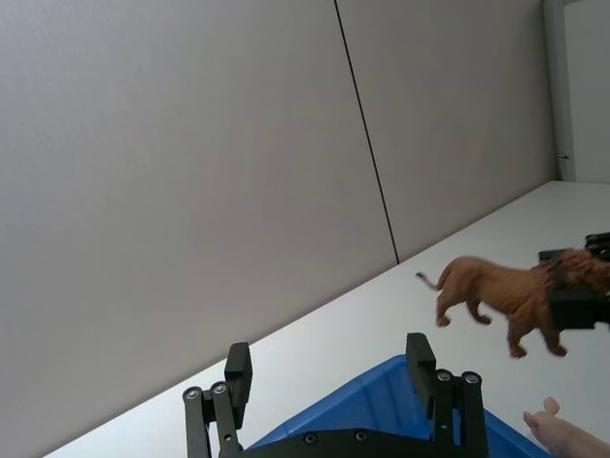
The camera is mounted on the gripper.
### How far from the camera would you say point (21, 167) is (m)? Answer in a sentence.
Its depth is about 0.402 m.

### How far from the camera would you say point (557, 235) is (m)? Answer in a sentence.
Its depth is about 0.592 m.

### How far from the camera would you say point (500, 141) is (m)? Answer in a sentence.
Its depth is about 0.717 m.

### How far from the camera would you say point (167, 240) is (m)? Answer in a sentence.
Its depth is about 0.482 m.

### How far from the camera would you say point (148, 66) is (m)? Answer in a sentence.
Its depth is about 0.442 m.

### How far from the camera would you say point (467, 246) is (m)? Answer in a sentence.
Its depth is about 0.641 m.

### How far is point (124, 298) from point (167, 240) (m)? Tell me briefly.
Somewhere around 0.085 m.

